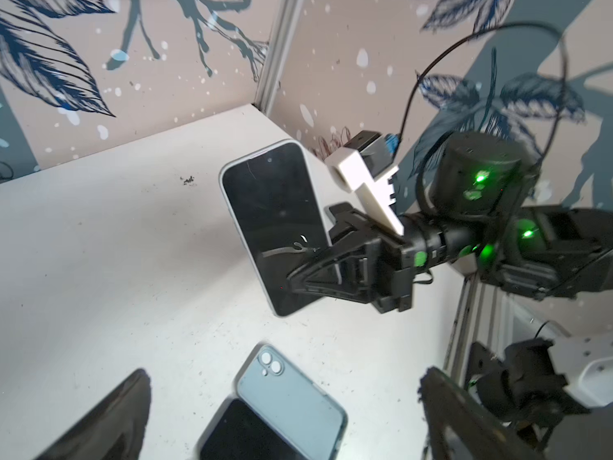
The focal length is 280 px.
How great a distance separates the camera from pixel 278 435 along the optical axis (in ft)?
1.133

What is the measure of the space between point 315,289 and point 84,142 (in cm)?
50.3

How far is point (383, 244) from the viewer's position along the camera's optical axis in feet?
0.833

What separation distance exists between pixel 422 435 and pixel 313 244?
1.162ft

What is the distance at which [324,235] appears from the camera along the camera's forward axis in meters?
0.262

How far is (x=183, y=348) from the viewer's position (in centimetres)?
36.2

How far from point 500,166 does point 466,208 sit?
0.135ft

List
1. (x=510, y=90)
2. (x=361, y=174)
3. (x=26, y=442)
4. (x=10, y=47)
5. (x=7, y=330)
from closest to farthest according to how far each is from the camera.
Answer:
(x=361, y=174) → (x=26, y=442) → (x=7, y=330) → (x=10, y=47) → (x=510, y=90)

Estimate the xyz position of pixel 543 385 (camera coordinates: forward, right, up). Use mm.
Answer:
(385, 300, -185)

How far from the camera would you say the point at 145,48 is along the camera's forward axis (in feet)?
1.534

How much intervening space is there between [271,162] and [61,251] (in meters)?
0.363

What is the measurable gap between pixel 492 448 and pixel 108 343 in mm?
401

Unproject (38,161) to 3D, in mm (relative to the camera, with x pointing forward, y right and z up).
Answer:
(424, -448, 107)

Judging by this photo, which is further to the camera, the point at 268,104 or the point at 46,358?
the point at 268,104

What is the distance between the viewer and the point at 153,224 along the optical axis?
44.5 cm

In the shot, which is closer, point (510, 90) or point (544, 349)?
point (544, 349)

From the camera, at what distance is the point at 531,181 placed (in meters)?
0.242

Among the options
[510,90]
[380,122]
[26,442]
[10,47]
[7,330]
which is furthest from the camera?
[380,122]

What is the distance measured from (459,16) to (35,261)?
2.524ft

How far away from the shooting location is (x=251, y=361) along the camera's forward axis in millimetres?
388

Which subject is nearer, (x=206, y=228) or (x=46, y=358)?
(x=46, y=358)

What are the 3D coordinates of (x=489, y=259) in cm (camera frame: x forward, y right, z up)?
(28.3, 17.4, -2.6)

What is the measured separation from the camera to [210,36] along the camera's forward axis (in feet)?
1.833
